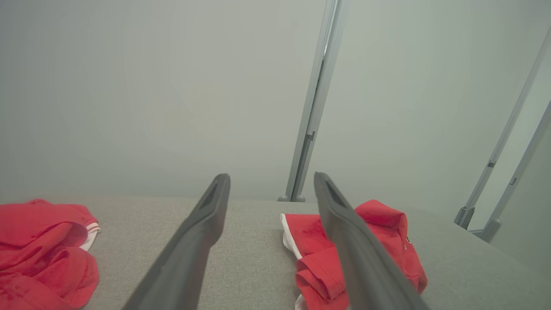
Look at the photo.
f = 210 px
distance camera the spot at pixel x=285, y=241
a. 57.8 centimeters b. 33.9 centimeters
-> b. 33.9 centimeters
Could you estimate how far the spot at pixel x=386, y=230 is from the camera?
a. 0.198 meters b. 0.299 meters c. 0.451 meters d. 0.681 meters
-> b. 0.299 meters
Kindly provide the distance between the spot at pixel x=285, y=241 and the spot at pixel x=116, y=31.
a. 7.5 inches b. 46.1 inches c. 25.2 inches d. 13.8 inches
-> c. 25.2 inches
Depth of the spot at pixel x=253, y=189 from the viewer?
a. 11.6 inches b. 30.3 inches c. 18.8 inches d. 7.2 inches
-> b. 30.3 inches
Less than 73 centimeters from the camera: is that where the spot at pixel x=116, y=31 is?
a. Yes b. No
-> a. Yes
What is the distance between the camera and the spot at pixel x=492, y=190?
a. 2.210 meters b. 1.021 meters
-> b. 1.021 meters
